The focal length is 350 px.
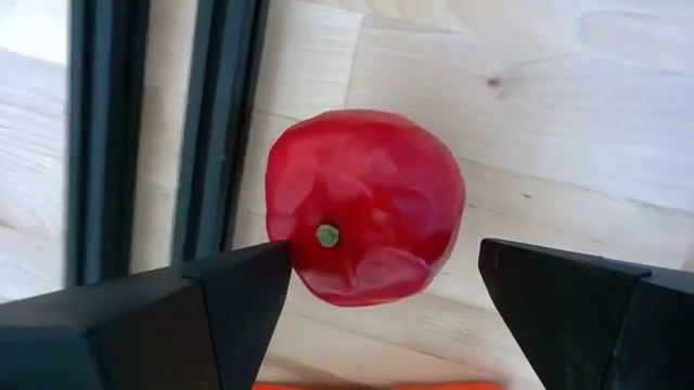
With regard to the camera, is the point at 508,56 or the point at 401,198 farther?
the point at 508,56

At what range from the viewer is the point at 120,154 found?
0.531 ft

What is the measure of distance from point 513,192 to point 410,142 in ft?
0.239

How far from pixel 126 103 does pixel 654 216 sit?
0.229 meters

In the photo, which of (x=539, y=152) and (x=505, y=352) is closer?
(x=539, y=152)

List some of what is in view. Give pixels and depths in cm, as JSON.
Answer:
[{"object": "red fruit", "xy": [363, 206], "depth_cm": 9.2}]

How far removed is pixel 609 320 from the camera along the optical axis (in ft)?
0.215

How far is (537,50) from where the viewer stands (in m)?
0.133

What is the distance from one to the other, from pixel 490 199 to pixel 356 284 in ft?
0.260

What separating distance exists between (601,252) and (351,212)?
0.117 meters

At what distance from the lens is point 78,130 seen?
0.154m

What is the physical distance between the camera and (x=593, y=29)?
0.420ft

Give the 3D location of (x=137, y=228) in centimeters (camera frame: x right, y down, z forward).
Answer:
(-10.8, 1.5, 17.6)

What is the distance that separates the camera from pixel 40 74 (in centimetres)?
16.8

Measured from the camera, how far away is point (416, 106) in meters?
0.145

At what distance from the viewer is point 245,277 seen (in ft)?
0.252

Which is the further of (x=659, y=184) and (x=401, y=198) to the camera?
(x=659, y=184)

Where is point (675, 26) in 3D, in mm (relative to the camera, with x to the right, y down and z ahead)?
(115, -61, 124)
